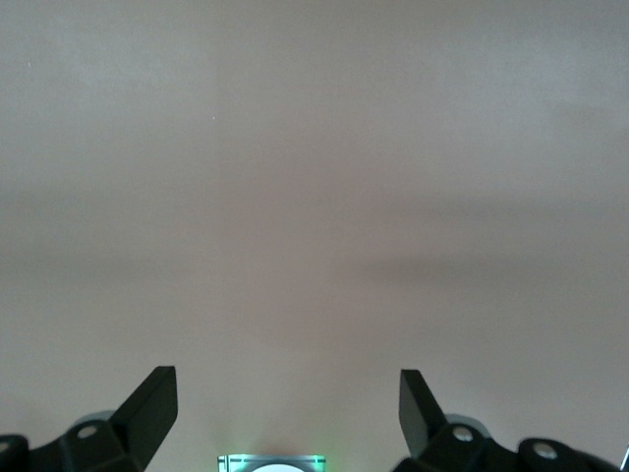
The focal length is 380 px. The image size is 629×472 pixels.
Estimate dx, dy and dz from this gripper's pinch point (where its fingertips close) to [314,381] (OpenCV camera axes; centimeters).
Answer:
(0.7, 18.3, 47.9)

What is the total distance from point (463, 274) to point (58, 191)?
0.608 metres

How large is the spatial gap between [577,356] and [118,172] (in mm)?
787

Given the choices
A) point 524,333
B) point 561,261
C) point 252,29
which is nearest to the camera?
point 252,29

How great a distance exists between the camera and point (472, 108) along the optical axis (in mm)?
514

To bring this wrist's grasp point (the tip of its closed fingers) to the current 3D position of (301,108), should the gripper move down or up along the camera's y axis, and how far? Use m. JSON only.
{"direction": "up", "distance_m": 0.232}

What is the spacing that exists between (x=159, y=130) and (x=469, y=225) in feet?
1.509

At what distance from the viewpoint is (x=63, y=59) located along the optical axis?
1.573 feet

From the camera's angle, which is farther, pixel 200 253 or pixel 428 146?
pixel 200 253

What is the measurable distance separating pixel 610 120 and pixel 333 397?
595 mm

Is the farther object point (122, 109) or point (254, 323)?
point (254, 323)

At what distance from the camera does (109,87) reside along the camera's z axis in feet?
1.611

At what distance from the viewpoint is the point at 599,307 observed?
0.614 meters

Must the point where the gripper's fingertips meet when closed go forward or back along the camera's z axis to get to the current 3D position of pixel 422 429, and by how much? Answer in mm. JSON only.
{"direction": "back", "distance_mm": 47}

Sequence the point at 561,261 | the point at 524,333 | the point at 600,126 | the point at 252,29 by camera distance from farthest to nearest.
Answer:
the point at 524,333 → the point at 561,261 → the point at 600,126 → the point at 252,29

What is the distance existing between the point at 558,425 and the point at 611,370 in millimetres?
137

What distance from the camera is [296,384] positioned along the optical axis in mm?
644

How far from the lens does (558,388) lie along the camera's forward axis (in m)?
0.662

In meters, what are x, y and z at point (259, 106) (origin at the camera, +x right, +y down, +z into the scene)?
(-0.076, -0.174, 0.504)

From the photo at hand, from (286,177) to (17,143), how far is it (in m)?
0.366

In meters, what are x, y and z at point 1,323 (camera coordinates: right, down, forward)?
(-0.495, 0.134, 0.591)

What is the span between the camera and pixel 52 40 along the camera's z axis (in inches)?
18.62

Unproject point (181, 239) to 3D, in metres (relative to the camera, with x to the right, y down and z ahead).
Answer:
(-0.199, 0.003, 0.558)

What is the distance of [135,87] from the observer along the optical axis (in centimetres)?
49.2

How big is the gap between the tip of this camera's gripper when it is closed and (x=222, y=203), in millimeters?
414

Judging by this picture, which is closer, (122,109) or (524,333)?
(122,109)

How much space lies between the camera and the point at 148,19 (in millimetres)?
468
